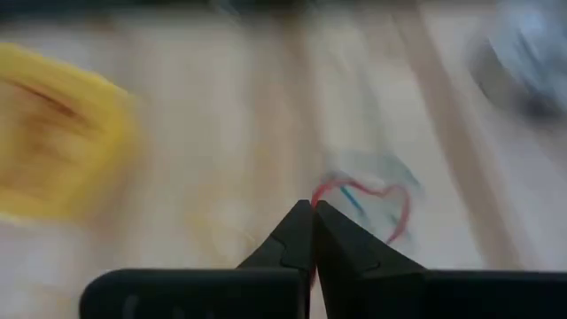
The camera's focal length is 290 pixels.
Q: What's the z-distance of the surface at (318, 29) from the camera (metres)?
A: 0.330 m.
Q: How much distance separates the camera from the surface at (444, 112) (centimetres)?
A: 27.5 cm.
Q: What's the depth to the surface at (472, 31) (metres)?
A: 0.326 m.
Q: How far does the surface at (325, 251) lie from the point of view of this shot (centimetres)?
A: 8.3 cm.
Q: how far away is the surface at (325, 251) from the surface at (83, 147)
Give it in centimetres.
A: 26.5 cm.
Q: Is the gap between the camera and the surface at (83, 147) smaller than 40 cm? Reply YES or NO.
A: YES.
